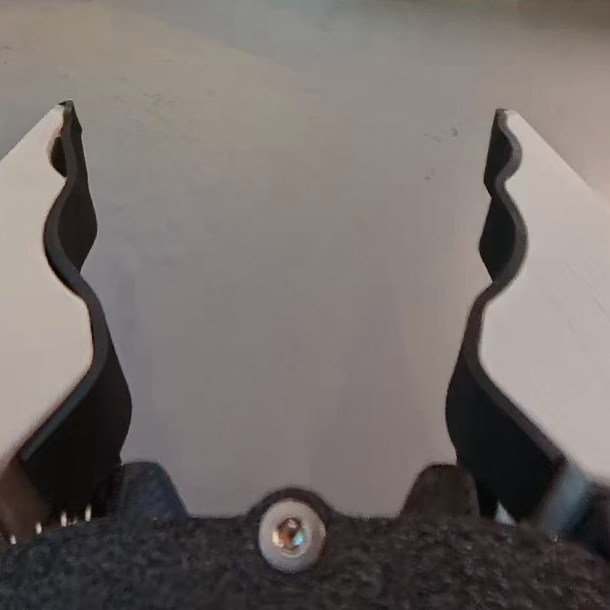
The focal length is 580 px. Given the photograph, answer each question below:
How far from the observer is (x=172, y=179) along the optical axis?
293 mm

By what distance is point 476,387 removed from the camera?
2.95 inches

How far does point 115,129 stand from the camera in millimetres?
308

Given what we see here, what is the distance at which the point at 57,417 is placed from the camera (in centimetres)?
7.0

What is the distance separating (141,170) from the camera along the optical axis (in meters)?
0.29

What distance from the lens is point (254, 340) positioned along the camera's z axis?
0.25m

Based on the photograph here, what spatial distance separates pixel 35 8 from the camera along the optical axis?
0.36 meters
